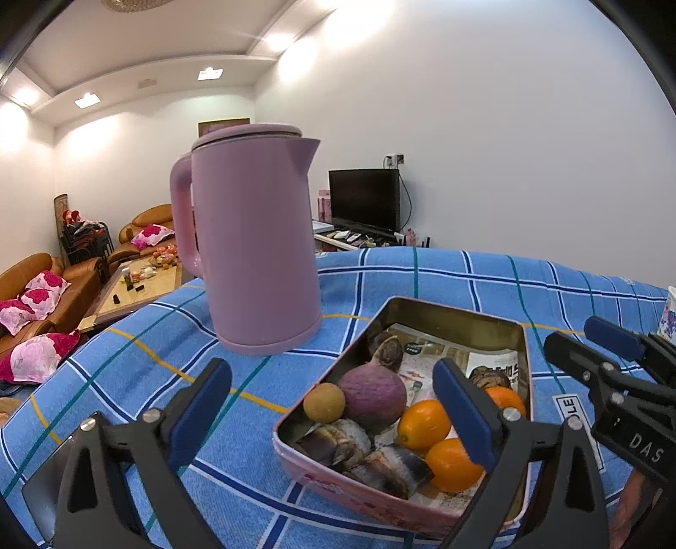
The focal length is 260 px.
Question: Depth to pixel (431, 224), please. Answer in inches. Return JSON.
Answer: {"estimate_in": 62.0}

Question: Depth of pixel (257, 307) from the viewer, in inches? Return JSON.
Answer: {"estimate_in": 9.7}

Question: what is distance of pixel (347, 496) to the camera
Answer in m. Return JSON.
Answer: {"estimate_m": 0.105}

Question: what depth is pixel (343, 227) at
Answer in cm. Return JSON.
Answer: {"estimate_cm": 214.3}

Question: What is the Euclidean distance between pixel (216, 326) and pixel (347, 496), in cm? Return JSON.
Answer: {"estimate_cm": 22.5}

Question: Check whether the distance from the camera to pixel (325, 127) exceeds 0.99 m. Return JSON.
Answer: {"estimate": true}

